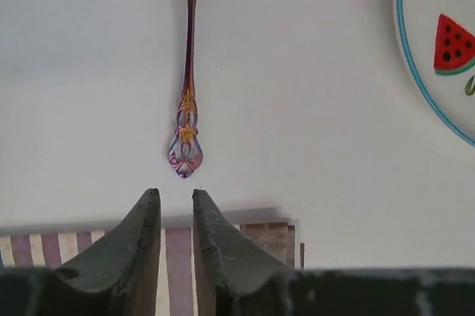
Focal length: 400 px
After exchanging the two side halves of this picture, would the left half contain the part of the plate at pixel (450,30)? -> yes
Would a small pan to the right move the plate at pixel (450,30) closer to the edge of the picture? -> no
